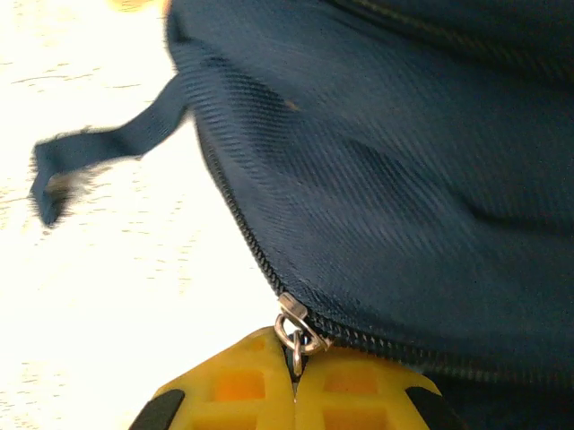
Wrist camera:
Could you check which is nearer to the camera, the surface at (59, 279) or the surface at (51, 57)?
the surface at (59, 279)
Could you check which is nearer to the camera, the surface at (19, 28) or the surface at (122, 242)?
the surface at (122, 242)
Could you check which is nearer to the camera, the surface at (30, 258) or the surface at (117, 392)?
the surface at (117, 392)
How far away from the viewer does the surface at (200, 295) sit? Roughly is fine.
17 cm
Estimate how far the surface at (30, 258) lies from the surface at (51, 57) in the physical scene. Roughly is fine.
13 cm
